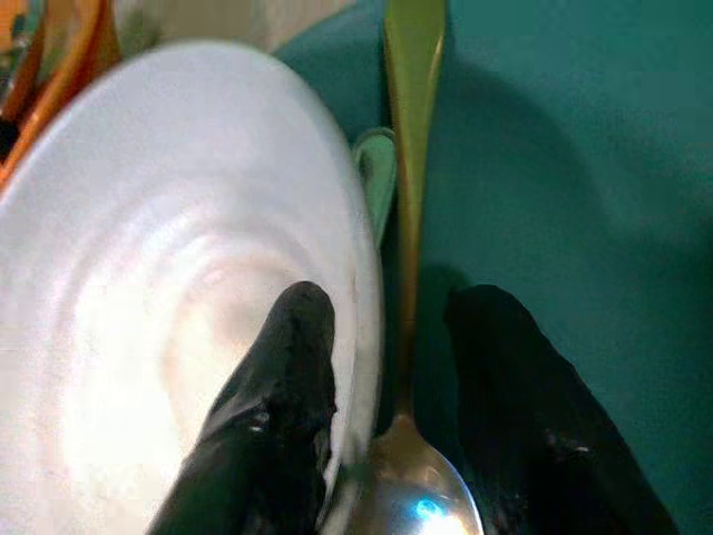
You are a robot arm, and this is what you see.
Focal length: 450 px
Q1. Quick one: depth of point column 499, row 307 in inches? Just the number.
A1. 3.3

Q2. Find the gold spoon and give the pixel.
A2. column 414, row 213

